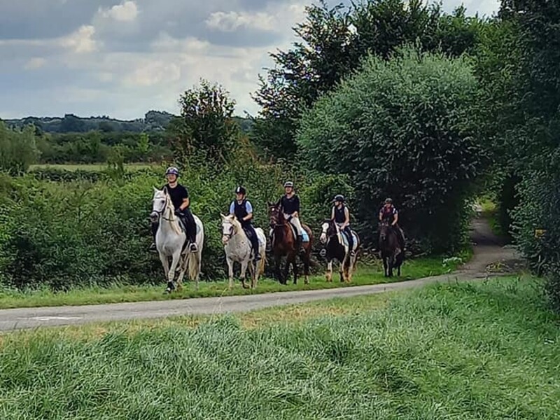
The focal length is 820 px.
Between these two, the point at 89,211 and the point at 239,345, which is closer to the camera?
the point at 239,345

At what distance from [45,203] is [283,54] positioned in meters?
25.4

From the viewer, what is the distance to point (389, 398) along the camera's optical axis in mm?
10508

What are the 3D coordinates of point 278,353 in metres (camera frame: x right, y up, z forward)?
(-0.02, -1.89, 10.83)

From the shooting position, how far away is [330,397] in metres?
10.0

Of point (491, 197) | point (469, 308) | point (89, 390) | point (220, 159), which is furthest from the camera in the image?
point (491, 197)

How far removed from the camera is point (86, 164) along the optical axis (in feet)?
164

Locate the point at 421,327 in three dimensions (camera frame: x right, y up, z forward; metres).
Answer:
(2.34, -1.95, 13.53)

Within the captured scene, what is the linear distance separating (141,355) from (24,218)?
1709cm

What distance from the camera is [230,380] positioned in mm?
9688

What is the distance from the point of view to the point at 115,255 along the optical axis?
26875 millimetres

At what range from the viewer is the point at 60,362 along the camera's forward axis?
8938 millimetres

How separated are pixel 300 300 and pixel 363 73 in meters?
21.6

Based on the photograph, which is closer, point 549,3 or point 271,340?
point 271,340

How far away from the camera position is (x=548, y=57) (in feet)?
56.5

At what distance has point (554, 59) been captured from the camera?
17.2 metres

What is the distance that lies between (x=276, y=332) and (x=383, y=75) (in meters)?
25.5

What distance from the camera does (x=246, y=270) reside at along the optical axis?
70.7ft

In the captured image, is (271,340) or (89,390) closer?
(89,390)

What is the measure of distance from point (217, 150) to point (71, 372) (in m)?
28.1

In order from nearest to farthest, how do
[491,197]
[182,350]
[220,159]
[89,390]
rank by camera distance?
[89,390] → [182,350] → [220,159] → [491,197]

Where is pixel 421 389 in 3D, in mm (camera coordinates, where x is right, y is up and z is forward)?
(1892, -2396, 10938)

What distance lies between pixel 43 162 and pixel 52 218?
946 inches
